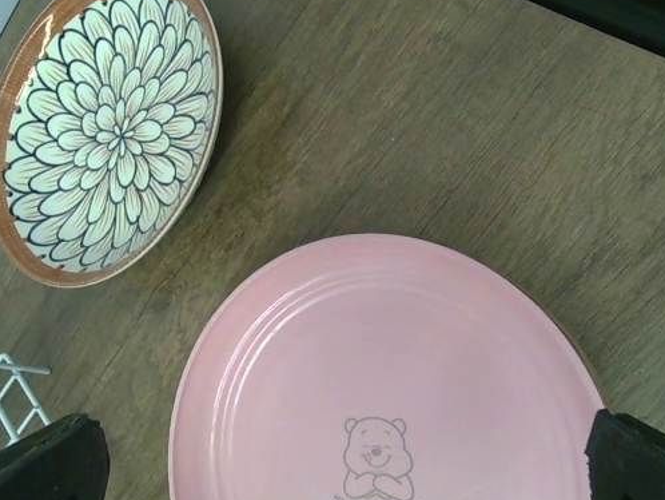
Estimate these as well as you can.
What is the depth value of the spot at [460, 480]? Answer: approx. 21.7 cm
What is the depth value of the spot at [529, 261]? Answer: approx. 23.3 cm
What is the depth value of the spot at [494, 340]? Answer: approx. 21.4 cm
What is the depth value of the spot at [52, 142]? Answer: approx. 37.5 cm
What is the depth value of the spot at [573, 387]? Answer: approx. 19.0 cm
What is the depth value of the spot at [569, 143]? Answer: approx. 23.3 cm
